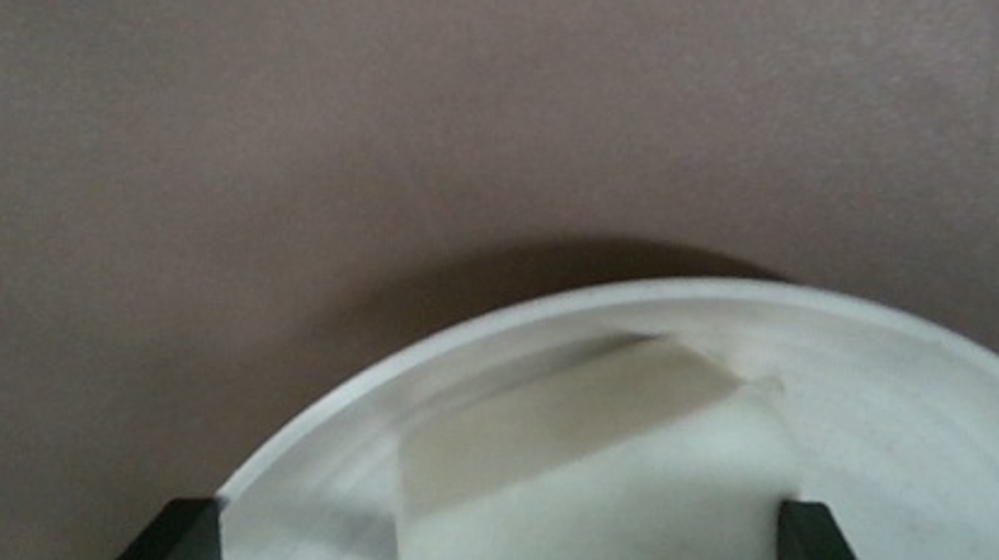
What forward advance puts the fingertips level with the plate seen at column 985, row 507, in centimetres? approximately 1.3cm
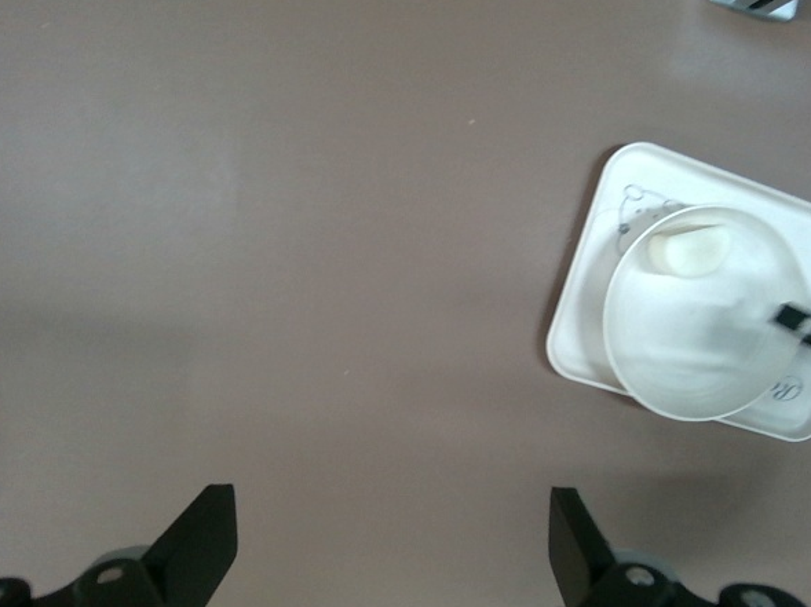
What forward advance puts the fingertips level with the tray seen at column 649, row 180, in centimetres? approximately 33.1cm
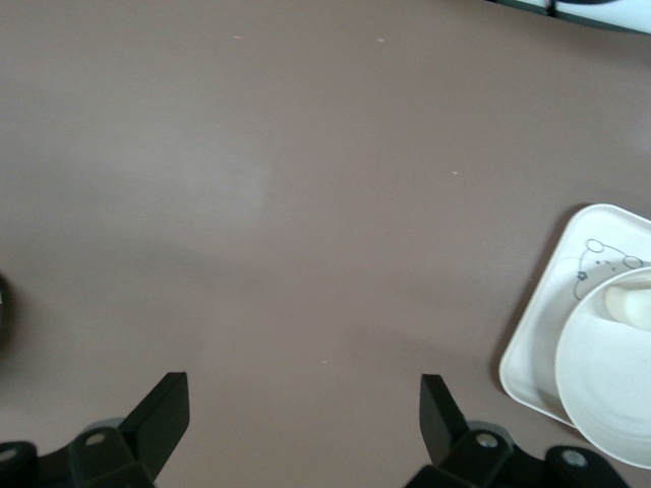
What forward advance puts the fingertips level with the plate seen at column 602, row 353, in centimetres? approximately 23.2cm
